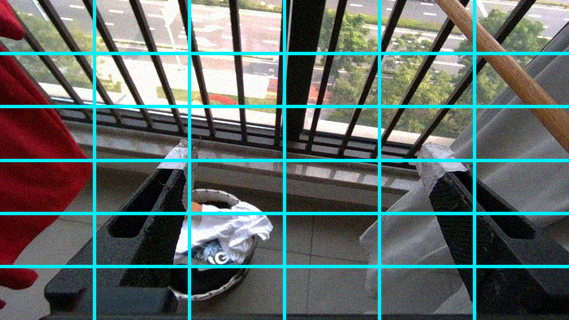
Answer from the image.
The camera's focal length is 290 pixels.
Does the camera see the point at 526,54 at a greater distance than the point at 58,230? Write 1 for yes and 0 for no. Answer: 0
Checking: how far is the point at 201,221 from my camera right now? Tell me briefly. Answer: The scene depth at the point at 201,221 is 0.823 meters.
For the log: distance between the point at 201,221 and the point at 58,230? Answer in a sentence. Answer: The segment joining the point at 201,221 and the point at 58,230 has a length of 0.659 meters.
